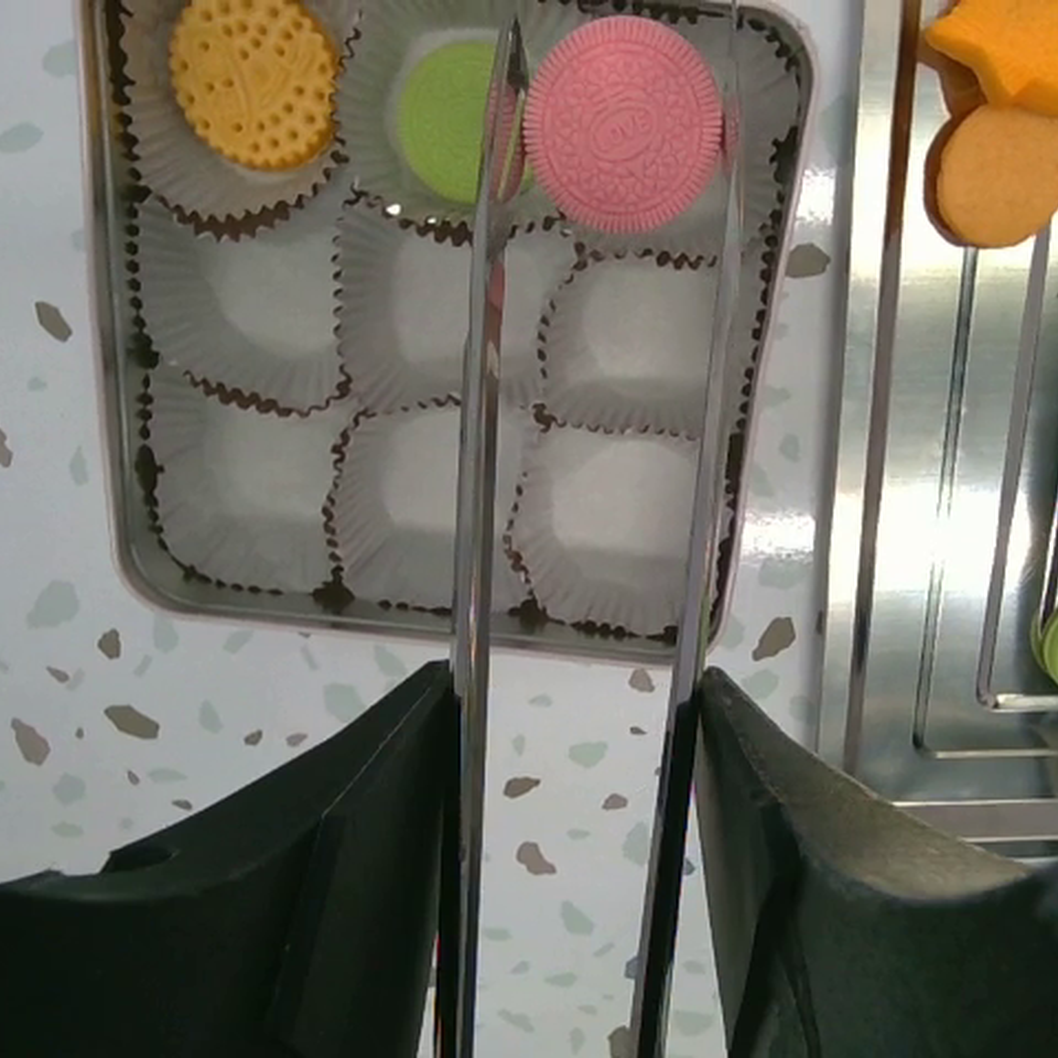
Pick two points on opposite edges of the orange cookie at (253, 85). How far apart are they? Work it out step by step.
True span: about 4.6 cm
Edge pixels: (173, 85), (336, 85)
Apparent span = 336 - 173 = 163 px
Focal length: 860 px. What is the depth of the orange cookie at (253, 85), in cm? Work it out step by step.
Depth = focal length * true span / apparent span = 860 * 4.6 / 163 = 24.3 cm
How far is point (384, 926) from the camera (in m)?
0.093
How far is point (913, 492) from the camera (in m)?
0.302
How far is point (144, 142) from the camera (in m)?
0.234
